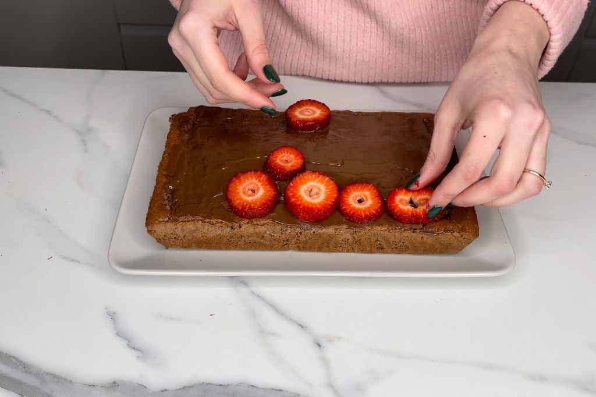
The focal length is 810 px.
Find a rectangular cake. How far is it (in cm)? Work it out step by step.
Pixel: (325, 151)
Edge pixels: (158, 177), (472, 208)
Apparent size = √((472 - 158)² + (208 - 177)²) = 316 px
Actual size ≈ 25.7 cm
Depth = focal length × actual size / apparent size = 810 × 25.7 / 316 = 65.9 cm
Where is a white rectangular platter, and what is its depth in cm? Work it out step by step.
Pixel: (277, 262)
Edge pixels: (120, 218), (510, 268)
Apparent size = √((510 - 120)² + (268 - 218)²) = 393 px
Actual size ≈ 30.6 cm
Depth = focal length × actual size / apparent size = 810 × 30.6 / 393 = 63.1 cm
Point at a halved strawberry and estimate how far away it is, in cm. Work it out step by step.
Pixel: (411, 205)
Edge pixels: (387, 199), (443, 213)
Apparent size = √((443 - 387)² + (213 - 199)²) = 58 px
Actual size ≈ 4.5 cm
Depth = focal length × actual size / apparent size = 810 × 4.5 / 58 = 62.8 cm
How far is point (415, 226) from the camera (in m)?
0.628
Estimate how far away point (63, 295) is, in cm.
61.4
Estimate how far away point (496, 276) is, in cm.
63.9
